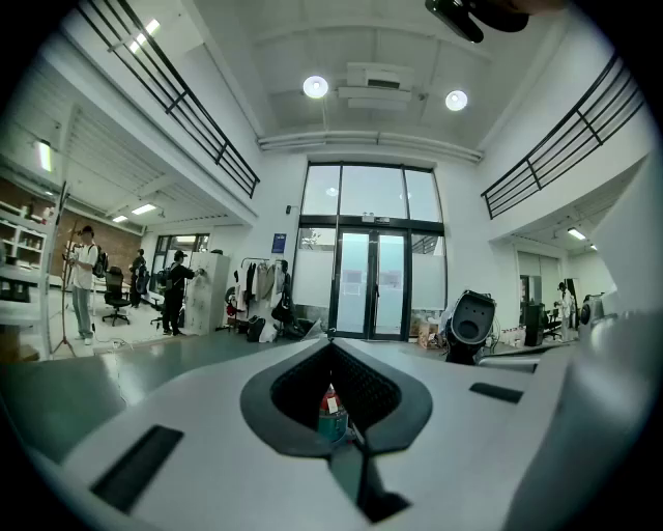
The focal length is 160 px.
Operator: Which is closer: the point at <386, 210>, the point at <282, 273>? Reply in plain English.
Robot: That's the point at <282, 273>.
Operator: How far are the point at <349, 337> and the point at <454, 269> from each other? Reply in plain English.
Robot: 8.9 ft
Operator: the depth at the point at <454, 269>? Reply in plain English.
Robot: Depth: 9.5 ft.
Operator: Depth reading at the point at <359, 229>? Reply in plain English.
Robot: Around 11.4 ft.
Operator: Estimate the distance that separates the point at <282, 273> and the point at <226, 336>. Reply in plain English.
Robot: Roughly 5.1 ft in a straight line.
Operator: What is the distance between the point at <359, 229> and the point at <386, 210>, measured point to point? Reply in plain English.
Robot: Around 2.7 ft.
Operator: In terms of depth, which comes first from the camera: the point at <226, 336> or the point at <372, 222>? Reply in plain English.
Robot: That's the point at <226, 336>.
